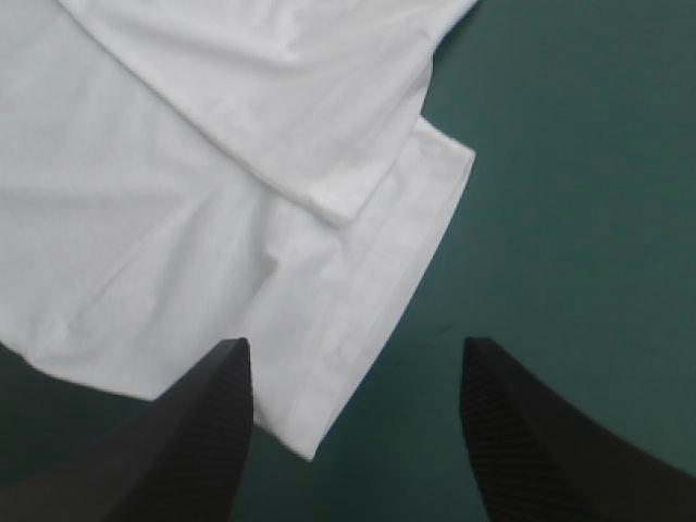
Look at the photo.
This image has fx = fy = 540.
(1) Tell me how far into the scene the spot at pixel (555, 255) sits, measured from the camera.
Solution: approx. 29.0 cm
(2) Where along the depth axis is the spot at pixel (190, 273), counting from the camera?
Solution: approx. 28.7 cm
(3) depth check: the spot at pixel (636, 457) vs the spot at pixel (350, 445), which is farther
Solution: the spot at pixel (350, 445)
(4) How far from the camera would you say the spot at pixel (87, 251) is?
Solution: approx. 28.9 cm
